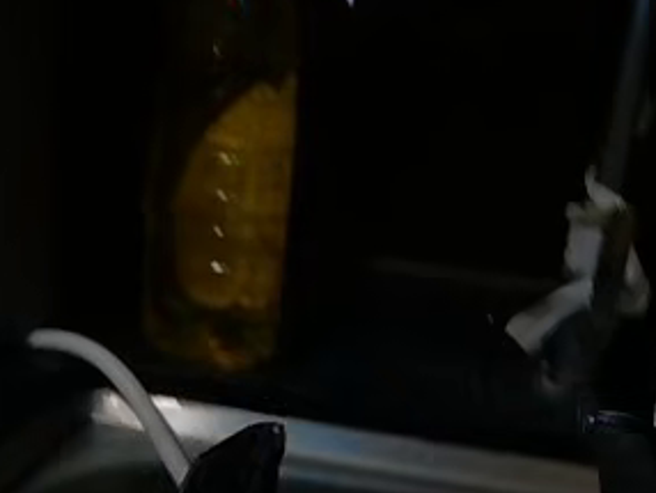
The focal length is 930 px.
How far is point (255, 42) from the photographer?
0.469m

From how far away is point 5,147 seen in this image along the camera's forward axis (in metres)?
0.466

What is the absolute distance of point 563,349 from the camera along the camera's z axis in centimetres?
46.1

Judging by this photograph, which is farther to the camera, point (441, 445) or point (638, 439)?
point (441, 445)

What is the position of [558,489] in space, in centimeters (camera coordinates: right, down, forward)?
(11.5, 12.1, 44.8)

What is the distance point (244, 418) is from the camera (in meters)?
0.476

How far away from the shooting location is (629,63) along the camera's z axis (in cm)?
44.1

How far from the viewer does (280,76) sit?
475 mm

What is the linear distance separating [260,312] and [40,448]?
5.24 inches

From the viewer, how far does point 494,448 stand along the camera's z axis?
0.459m

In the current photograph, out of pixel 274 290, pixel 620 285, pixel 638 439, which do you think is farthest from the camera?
pixel 274 290

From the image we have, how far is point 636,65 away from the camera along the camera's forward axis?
440 millimetres

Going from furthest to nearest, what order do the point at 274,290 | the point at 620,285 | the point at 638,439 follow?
1. the point at 274,290
2. the point at 620,285
3. the point at 638,439

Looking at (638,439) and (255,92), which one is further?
(255,92)

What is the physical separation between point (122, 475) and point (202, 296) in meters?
0.109

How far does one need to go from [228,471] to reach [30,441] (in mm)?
378

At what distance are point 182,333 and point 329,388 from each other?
8.9cm

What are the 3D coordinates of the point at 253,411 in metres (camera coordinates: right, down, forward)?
(-0.039, 0.087, 0.479)

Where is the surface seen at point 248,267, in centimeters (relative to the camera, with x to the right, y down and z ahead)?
(-4.3, 1.2, 49.9)

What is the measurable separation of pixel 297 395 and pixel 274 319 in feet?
0.151

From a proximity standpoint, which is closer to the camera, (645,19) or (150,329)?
(645,19)

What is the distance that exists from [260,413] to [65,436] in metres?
0.099

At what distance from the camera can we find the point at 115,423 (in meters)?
0.478
